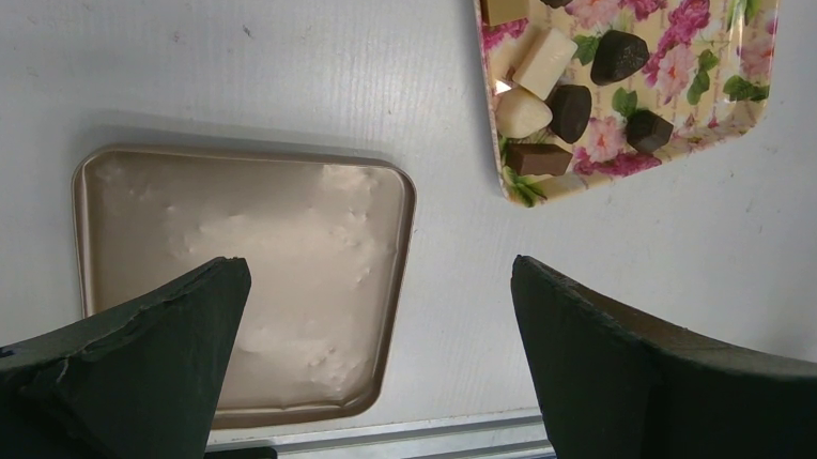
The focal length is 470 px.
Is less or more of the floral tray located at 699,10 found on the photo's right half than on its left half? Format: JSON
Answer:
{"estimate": "more"}
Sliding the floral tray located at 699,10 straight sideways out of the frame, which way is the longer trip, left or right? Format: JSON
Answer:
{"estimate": "left"}
